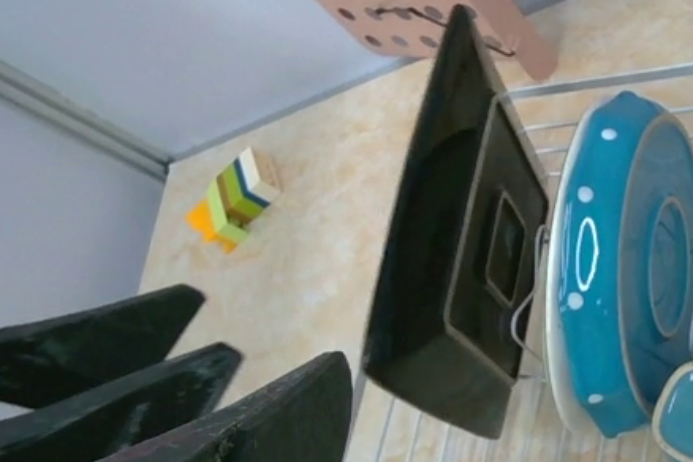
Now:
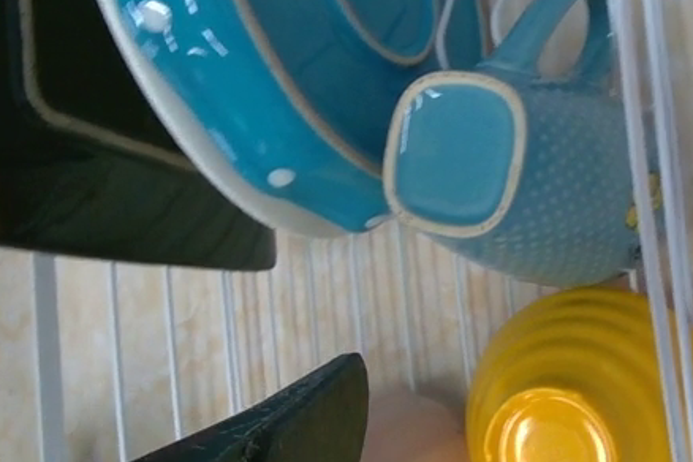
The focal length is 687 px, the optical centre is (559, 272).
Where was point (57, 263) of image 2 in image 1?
hidden
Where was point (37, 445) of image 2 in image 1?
out of view
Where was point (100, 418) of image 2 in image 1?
out of view
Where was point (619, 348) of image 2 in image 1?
out of view
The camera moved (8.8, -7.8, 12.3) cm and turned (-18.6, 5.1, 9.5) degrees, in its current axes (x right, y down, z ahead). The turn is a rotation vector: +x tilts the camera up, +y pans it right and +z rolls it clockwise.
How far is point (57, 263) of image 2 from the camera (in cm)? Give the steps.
In image 1: hidden, so can't triangulate
Estimated depth ≈ 50.1 cm
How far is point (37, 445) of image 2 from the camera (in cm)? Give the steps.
In image 1: out of view, so can't triangulate
Estimated depth ≈ 50.8 cm
